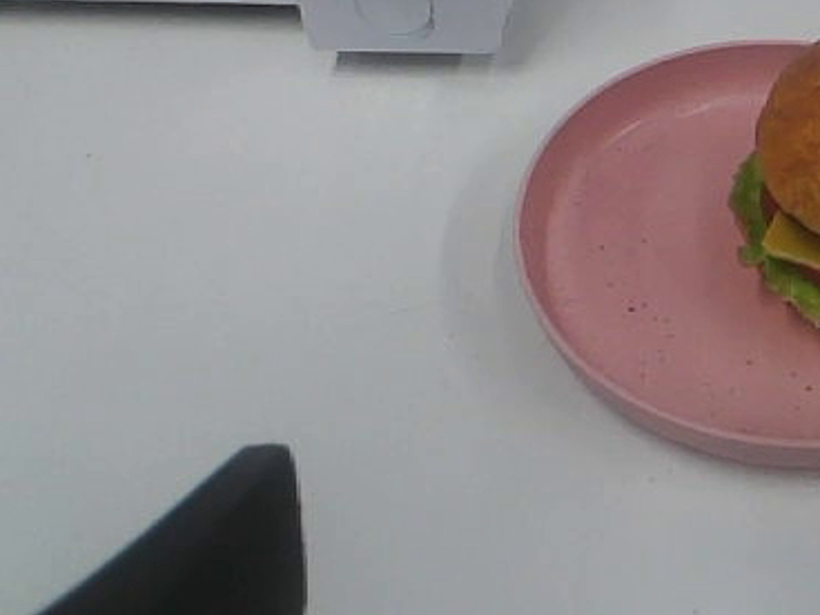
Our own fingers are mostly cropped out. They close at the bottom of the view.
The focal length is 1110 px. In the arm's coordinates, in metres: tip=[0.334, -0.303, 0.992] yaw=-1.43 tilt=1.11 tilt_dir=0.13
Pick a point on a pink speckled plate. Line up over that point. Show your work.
Pink speckled plate: at (636, 264)
Spot straight below the gripper: below the image
Offset right in the image ≈ 0.034 m
Offset up in the image ≈ 0.246 m
Image right, in the arm's axes = (cos(yaw), sin(yaw)) = (cos(-1.43), sin(-1.43)) = (0.140, -0.990)
Image up, in the arm's axes = (-sin(yaw), cos(yaw)) = (0.990, 0.140)
Move = offset right · image right + offset up · image up = 0.034 · (0.140, -0.990) + 0.246 · (0.990, 0.140) = (0.248, 0.001) m
Target = tip + move = (0.334, -0.303) + (0.248, 0.001) = (0.582, -0.302) m
Distance to move = √(0.248² + 0.001²) = 0.248 m
Already lined up (within 0.02 m)? 0.248 ≥ 0.02, so no
